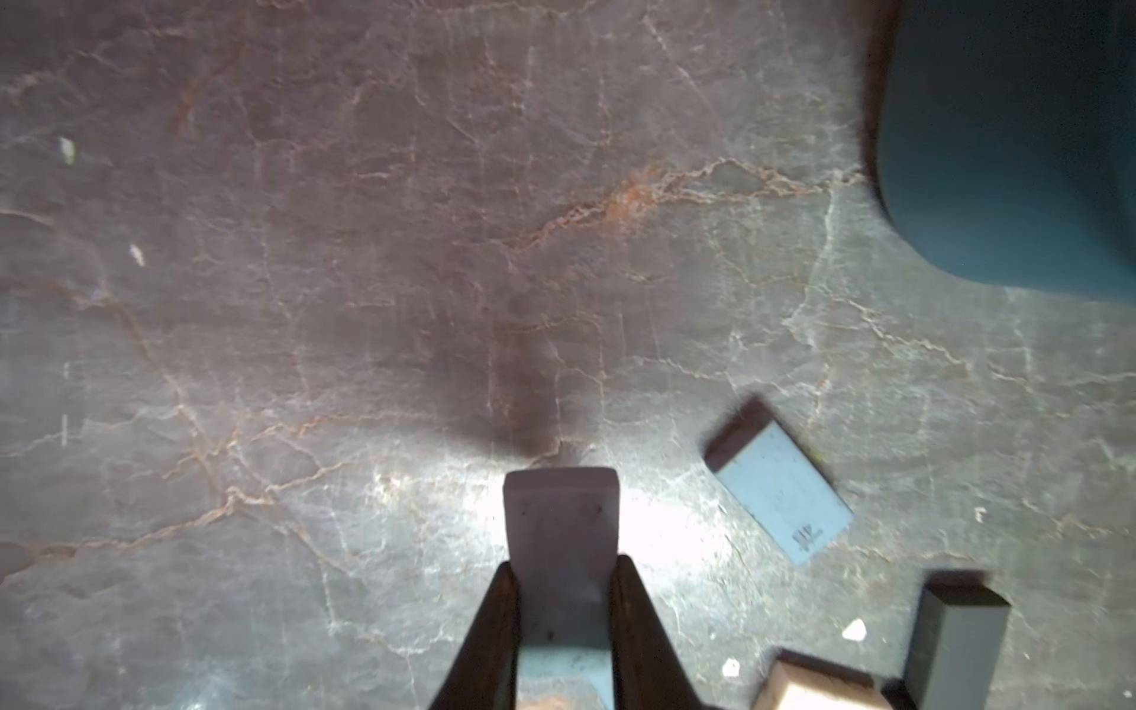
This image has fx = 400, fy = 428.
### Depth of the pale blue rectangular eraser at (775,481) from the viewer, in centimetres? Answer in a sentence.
The camera is separated from the pale blue rectangular eraser at (775,481) by 12.6 centimetres.

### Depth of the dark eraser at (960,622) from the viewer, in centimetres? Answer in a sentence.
The camera is separated from the dark eraser at (960,622) by 14.0 centimetres.

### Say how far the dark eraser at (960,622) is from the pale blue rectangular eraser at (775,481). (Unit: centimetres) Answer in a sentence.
Measured in 3D, the distance from the dark eraser at (960,622) to the pale blue rectangular eraser at (775,481) is 8.9 centimetres.

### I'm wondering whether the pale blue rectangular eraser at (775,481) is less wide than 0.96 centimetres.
Nope

